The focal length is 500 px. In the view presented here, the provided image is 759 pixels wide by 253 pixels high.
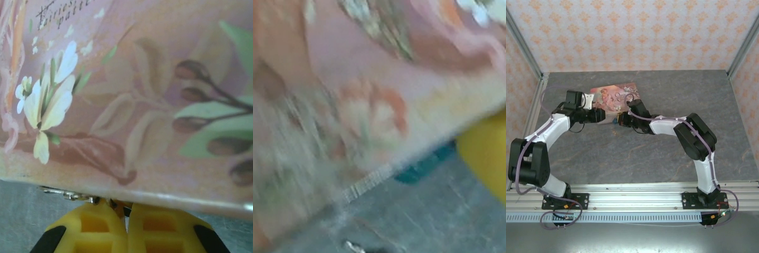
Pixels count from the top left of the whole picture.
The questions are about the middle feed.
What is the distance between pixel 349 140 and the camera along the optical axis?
0.120 meters

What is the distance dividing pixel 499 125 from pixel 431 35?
5.0 centimetres

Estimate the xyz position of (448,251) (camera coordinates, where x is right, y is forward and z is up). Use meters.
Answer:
(0.032, 0.232, -0.058)

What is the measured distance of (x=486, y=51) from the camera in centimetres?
14.0

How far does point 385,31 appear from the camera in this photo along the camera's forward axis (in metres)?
0.125

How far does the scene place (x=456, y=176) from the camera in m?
0.238

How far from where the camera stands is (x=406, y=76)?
0.417ft

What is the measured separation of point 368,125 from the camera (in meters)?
0.122

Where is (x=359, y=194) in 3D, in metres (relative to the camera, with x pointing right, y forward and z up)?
(-0.008, 0.216, -0.029)

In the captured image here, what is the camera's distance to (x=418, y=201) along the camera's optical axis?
227 mm

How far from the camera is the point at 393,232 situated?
22.0 cm

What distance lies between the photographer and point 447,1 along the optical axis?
135mm

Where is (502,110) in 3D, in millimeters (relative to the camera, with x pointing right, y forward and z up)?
(44, 176, 6)
